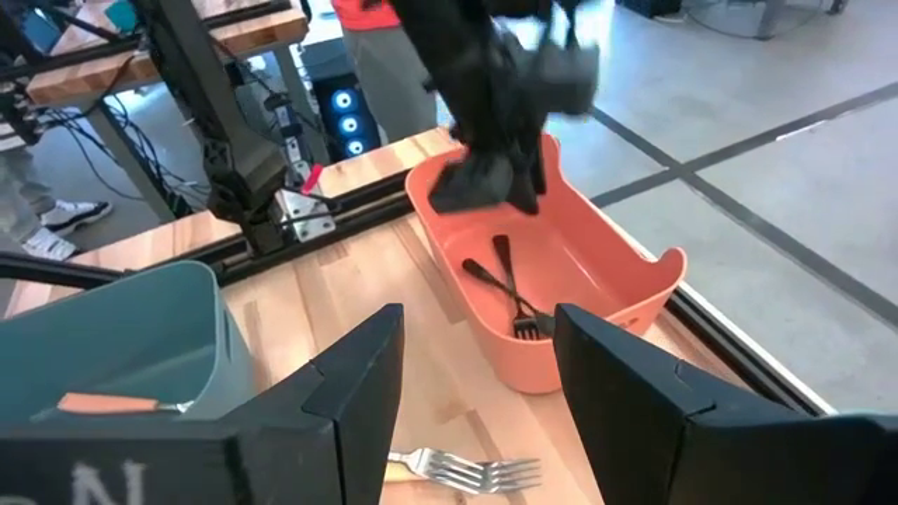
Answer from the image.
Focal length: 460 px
> If I'm looking through this camera, how far away is the thin black utensil at (472,267)? Measure in mm.
546 mm
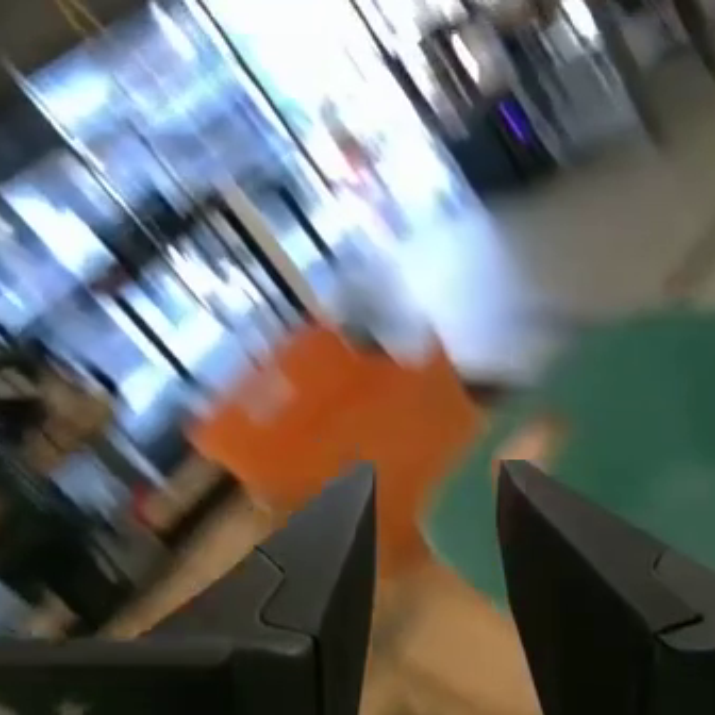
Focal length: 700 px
> If I'm looking through this camera, how far away is the orange bin at (381,426)? Measure in mm.
488 mm
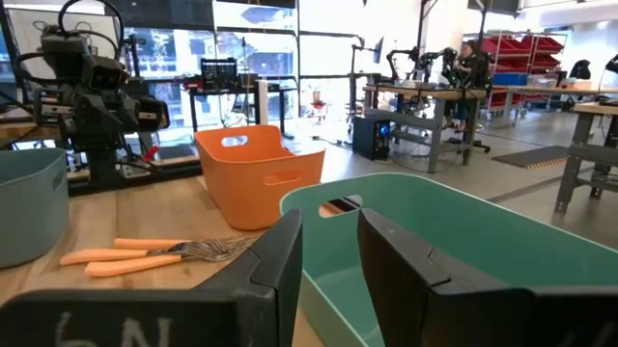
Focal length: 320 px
> If I'm looking through this camera, how far away is the orange bin at (254,170)? Measure in mm.
440 mm
